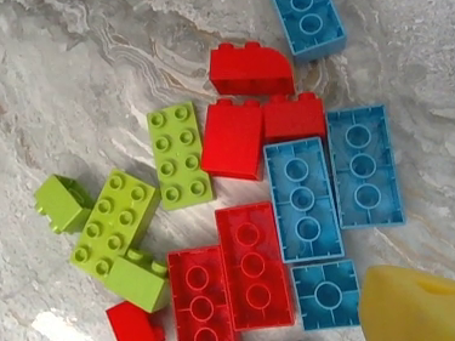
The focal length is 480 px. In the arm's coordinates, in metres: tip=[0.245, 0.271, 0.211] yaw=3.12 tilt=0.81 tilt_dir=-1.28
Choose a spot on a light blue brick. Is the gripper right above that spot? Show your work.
Light blue brick: pixel (314, 30)
Spot straight below the gripper: (271, 275)
Gap right in the picture ~ 0.037 m
Gap up in the picture ~ 0.139 m
Picture right, in the arm's axes = (cos(yaw), sin(yaw)) = (cos(3.12), sin(3.12)) = (-1.000, 0.022)
Picture up, in the arm's axes = (-sin(yaw), cos(yaw)) = (-0.022, -1.000)
Move = gap right * picture right + gap up * picture up = 0.037 * (-1.000, 0.022) + 0.139 * (-0.022, -1.000) = (-0.040, -0.138) m
New position = tip + move = (0.245, 0.271) + (-0.040, -0.138) = (0.205, 0.133) m
Distance to move = sqrt((-0.040)**2 + (-0.138)**2) = 0.144 m
Lined up (within 0.02 m)? 0.144 >= 0.02, so no
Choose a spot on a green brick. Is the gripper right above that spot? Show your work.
Green brick: pixel (177, 146)
Spot straight below the gripper: (271, 275)
Gap right in the picture ~ -0.053 m
Gap up in the picture ~ 0.078 m
Picture right, in the arm's axes = (cos(yaw), sin(yaw)) = (cos(3.12), sin(3.12)) = (-1.000, 0.022)
Picture up, in the arm's axes = (-sin(yaw), cos(yaw)) = (-0.022, -1.000)
Move = gap right * picture right + gap up * picture up = -0.053 * (-1.000, 0.022) + 0.078 * (-0.022, -1.000) = (0.051, -0.079) m
New position = tip + move = (0.245, 0.271) + (0.051, -0.079) = (0.296, 0.192) m
Distance to move = sqrt(0.051**2 + (-0.079)**2) = 0.094 m
Lined up (within 0.02 m)? 0.094 >= 0.02, so no
